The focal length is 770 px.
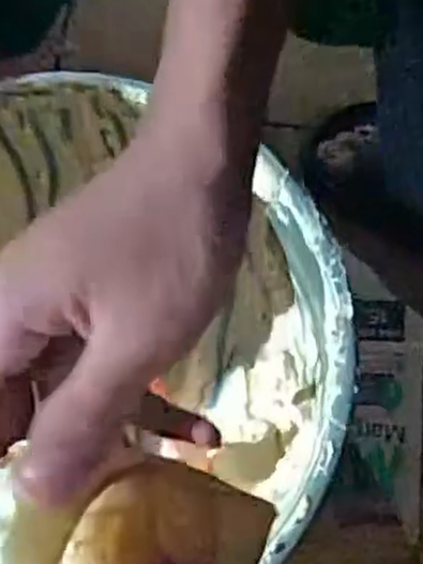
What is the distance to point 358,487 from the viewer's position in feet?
2.016

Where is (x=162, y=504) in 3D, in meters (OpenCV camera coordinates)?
(-0.016, 0.075, 0.255)

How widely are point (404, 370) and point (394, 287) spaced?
0.076 m

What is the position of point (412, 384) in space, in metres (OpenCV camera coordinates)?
(0.176, 0.089, 0.647)

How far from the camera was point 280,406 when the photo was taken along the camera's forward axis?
0.628 metres

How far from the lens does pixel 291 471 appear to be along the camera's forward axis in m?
0.556

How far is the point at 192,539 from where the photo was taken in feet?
0.849

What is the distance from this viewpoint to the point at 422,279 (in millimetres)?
651

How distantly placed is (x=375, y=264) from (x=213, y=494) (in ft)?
1.458

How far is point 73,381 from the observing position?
0.748 ft

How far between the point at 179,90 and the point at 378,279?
1.460 feet

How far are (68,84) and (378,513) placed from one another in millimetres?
404

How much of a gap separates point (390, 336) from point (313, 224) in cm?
19.3

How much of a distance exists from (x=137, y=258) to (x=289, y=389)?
405 millimetres

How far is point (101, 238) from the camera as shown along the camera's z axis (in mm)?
244

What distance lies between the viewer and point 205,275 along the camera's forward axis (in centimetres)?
24.3

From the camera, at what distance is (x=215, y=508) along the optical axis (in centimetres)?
27.6

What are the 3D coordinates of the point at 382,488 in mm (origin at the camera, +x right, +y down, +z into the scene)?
(143, 173, 613)
